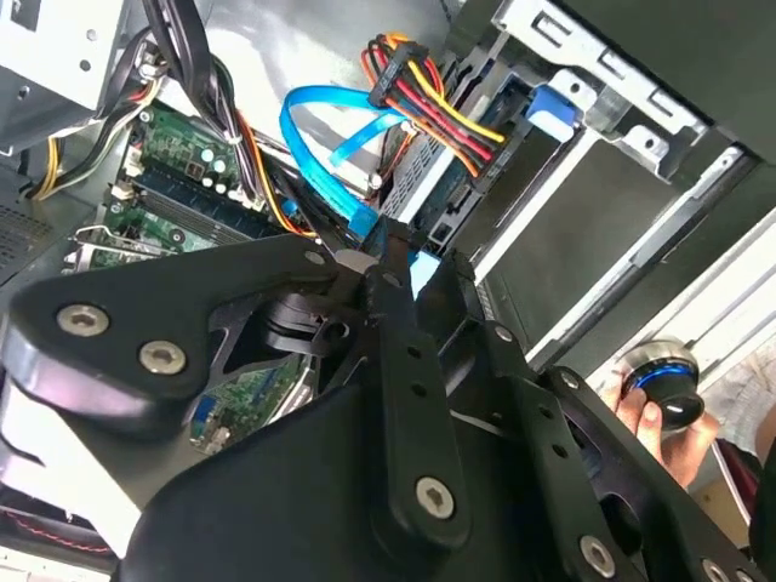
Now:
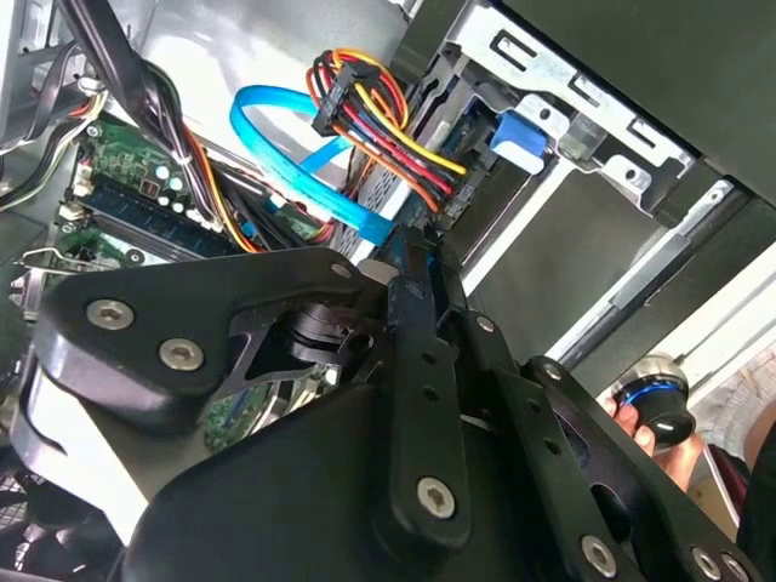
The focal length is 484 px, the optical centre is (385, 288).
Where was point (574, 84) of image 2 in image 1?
[602, 59]
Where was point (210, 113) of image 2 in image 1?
[252, 101]
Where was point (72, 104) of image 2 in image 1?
[130, 90]
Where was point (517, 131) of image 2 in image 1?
[549, 103]
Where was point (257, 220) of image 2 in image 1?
[299, 198]
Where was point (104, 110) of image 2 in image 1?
[156, 97]
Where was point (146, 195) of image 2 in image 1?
[191, 177]
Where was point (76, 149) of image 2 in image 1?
[129, 134]
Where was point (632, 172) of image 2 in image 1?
[651, 142]
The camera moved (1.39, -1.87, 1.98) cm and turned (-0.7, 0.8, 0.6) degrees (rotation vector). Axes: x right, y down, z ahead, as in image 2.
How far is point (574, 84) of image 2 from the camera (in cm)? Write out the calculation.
Match in image 1: (602, 59)
Lens distortion: small
Corrected for the turn = (602, 59) rotated by (0.7, -0.8, -0.6) degrees = (593, 51)
Shift in y = 51 - 84 = -33 px
Pixels from centre = 51 - 288 = -237 px
Depth = (focal length * move down - pixels from centre * move ahead) / shift = (484 * (-1.87) - (-237) * 1.98) / (-33) = (-905.08 - (-469.26)) / (-33) = -435.82 / (-33) = 13.2 cm
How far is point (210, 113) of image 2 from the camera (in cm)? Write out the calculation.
Match in image 1: (252, 101)
Lens distortion: small
Corrected for the turn = (252, 101) rotated by (0.7, -0.8, -0.6) degrees = (242, 95)
Shift in x = 242 - 210 = 32 px
Pixels from centre = 242 - 385 = -143 px
Depth = (focal length * move right - pixels from centre * move ahead) / shift = (484 * 1.39 - (-143) * 1.98) / 32 = (672.76 - (-283.14)) / 32 = 955.9 / 32 = 29.9 cm
